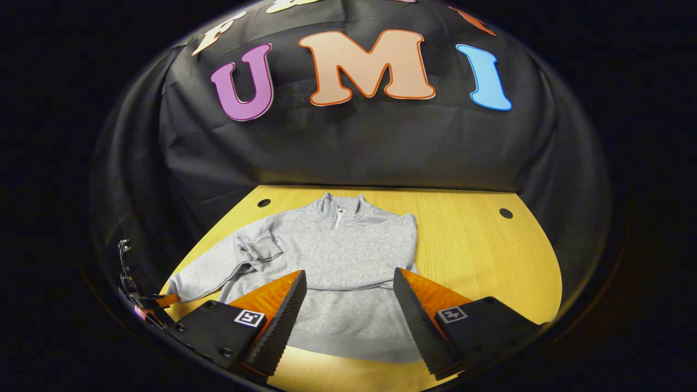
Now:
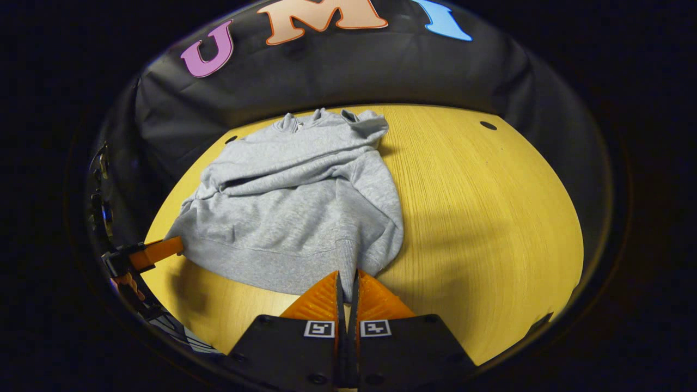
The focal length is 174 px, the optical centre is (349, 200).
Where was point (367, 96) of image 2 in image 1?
[401, 182]
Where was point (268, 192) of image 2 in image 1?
[323, 291]
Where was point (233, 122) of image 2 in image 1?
[265, 180]
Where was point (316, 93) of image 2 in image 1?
[351, 172]
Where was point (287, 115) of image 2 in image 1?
[325, 196]
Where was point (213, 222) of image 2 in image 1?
hidden
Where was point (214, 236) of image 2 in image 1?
hidden
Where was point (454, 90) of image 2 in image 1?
[480, 174]
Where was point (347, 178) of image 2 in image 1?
[392, 288]
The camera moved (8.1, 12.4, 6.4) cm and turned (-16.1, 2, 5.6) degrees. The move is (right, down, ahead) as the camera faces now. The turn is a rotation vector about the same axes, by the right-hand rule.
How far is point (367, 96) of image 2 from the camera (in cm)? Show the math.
In image 1: (401, 182)
Lens distortion: too large to triangulate
Estimated depth ≈ 44.1 cm
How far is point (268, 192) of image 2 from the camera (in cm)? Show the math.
In image 1: (323, 291)
Lens distortion: too large to triangulate
Estimated depth ≈ 25.0 cm
